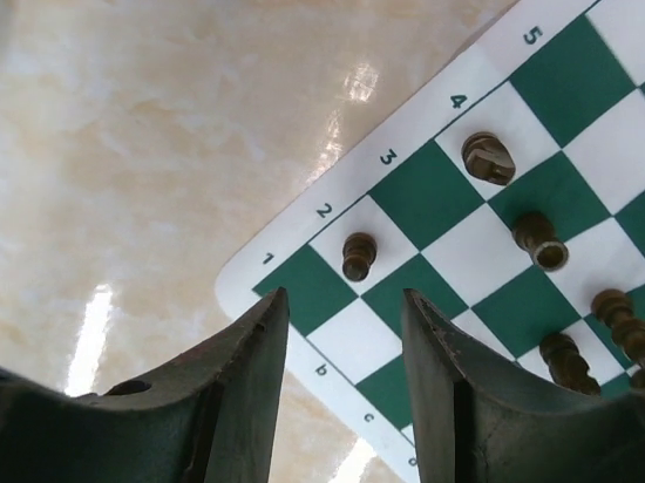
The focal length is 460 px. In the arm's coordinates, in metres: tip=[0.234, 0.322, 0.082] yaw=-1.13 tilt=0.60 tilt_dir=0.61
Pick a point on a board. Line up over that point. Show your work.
Board: pixel (616, 47)
Going straight down, the gripper lands at: (358, 255)
Offset right in the image ≈ 0.097 m
Offset up in the image ≈ 0.084 m
Image right, in the arm's axes = (cos(yaw), sin(yaw)) = (cos(-1.13), sin(-1.13)) = (0.427, -0.904)
Image up, in the arm's axes = (-sin(yaw), cos(yaw)) = (0.904, 0.427)
Move = offset right × image right + offset up × image up = 0.097 × (0.427, -0.904) + 0.084 × (0.904, 0.427) = (0.117, -0.052) m
Goal = tip + move = (0.234, 0.322) + (0.117, -0.052) = (0.351, 0.270) m
Distance to move = √(0.117² + (-0.052)²) = 0.128 m
Lined up before the move (within 0.02 m)? 0.128 ≥ 0.02, so no
